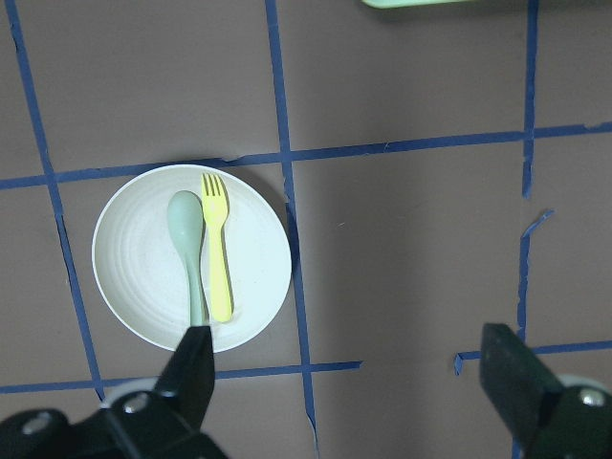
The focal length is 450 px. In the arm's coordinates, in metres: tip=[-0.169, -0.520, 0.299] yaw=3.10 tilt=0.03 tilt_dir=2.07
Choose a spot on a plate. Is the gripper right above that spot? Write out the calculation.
Plate: at (139, 272)
Where the gripper would land: (327, 198)
Offset right in the picture ~ -0.201 m
Offset up in the picture ~ -0.077 m
Picture right, in the arm's axes = (cos(yaw), sin(yaw)) = (cos(3.10), sin(3.10)) = (-0.999, 0.042)
Picture up, in the arm's axes = (-sin(yaw), cos(yaw)) = (-0.042, -0.999)
Move = offset right * picture right + offset up * picture up = -0.201 * (-0.999, 0.042) + (-0.077) * (-0.042, -0.999) = (0.204, 0.068) m
New position = tip + move = (-0.169, -0.520) + (0.204, 0.068) = (0.035, -0.452) m
Distance to move = sqrt(0.204**2 + 0.068**2) = 0.215 m
Lined up (within 0.02 m)? 0.215 >= 0.02, so no
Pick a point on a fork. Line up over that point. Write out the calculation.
Fork: at (213, 190)
Where the gripper would land: (327, 198)
Offset right in the picture ~ -0.113 m
Offset up in the picture ~ 0.010 m
Picture right, in the arm's axes = (cos(yaw), sin(yaw)) = (cos(3.10), sin(3.10)) = (-0.999, 0.042)
Picture up, in the arm's axes = (-sin(yaw), cos(yaw)) = (-0.042, -0.999)
Move = offset right * picture right + offset up * picture up = -0.113 * (-0.999, 0.042) + 0.010 * (-0.042, -0.999) = (0.112, -0.015) m
New position = tip + move = (-0.169, -0.520) + (0.112, -0.015) = (-0.057, -0.535) m
Distance to move = sqrt(0.112**2 + (-0.015)**2) = 0.113 m
Lined up before the move (within 0.02 m)? 0.113 >= 0.02, so no
